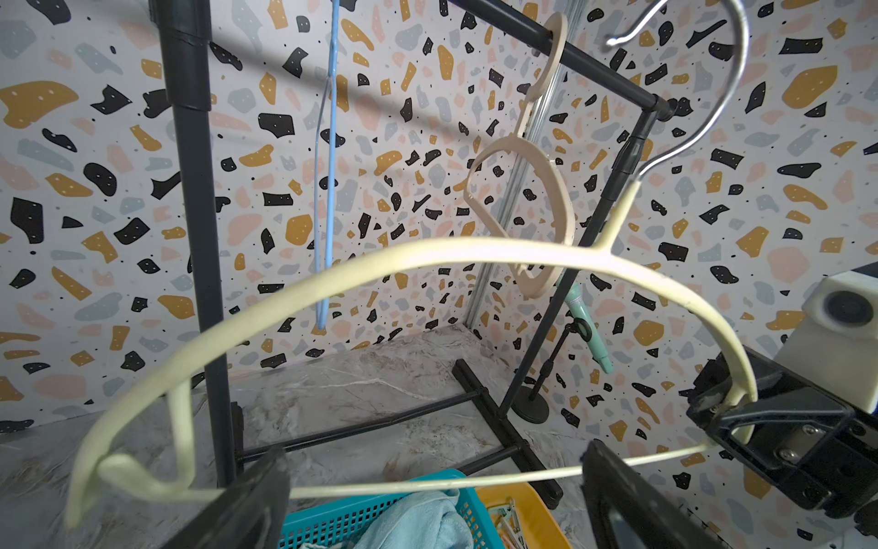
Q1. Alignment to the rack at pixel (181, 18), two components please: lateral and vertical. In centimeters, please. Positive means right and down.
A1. -16.3, -14.3

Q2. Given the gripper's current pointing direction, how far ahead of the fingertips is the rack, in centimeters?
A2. 18.9

